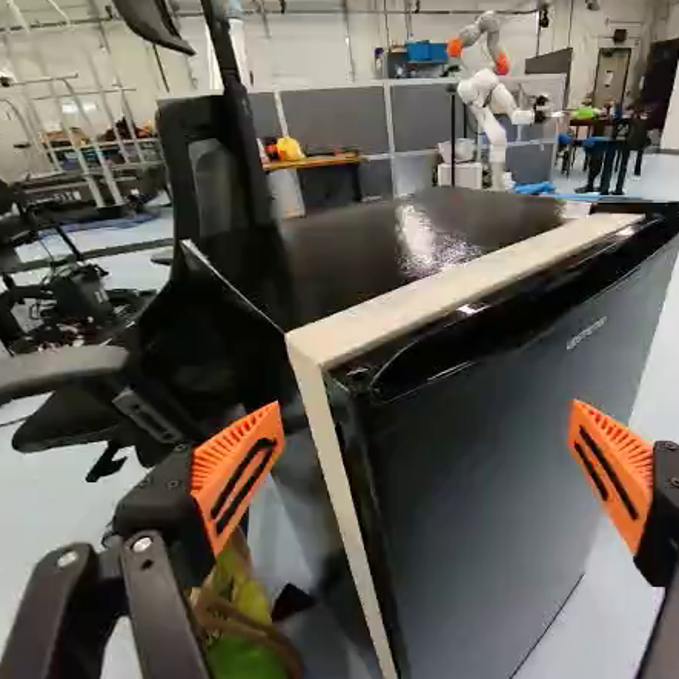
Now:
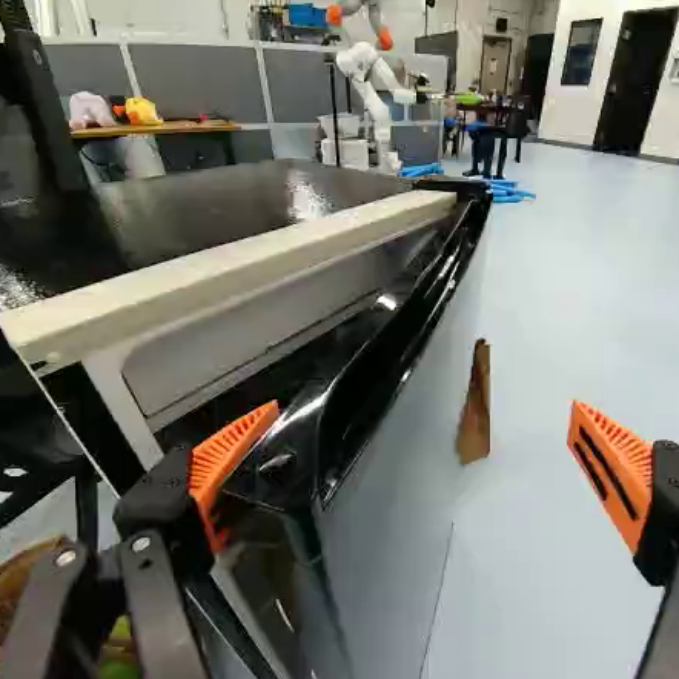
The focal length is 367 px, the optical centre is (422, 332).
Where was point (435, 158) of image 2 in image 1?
[547, 177]
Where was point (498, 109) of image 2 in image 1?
[616, 122]
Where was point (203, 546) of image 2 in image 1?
on the gripper
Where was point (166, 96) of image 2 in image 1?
[307, 134]
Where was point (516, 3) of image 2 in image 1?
[637, 12]
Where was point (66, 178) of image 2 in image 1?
[260, 213]
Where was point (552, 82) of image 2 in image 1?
out of view
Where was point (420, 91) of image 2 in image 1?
[539, 111]
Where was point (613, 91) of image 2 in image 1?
out of view
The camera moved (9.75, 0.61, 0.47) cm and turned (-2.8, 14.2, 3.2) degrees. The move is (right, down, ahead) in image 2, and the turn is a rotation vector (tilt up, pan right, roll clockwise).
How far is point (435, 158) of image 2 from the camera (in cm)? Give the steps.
In image 1: (547, 177)
Lens distortion: small
Corrected for the turn = (547, 177) rotated by (2.8, -14.2, -3.2) degrees = (444, 159)
Shift in x = 444 - 435 = 9 px, too small to triangulate
Depth ~ 377.0 cm
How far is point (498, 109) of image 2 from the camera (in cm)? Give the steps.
In image 1: (616, 122)
Lens distortion: small
Corrected for the turn = (616, 122) rotated by (2.8, -14.2, -3.2) degrees = (504, 110)
Shift in x = 504 - 498 = 6 px, too small to triangulate
Depth ~ 502.9 cm
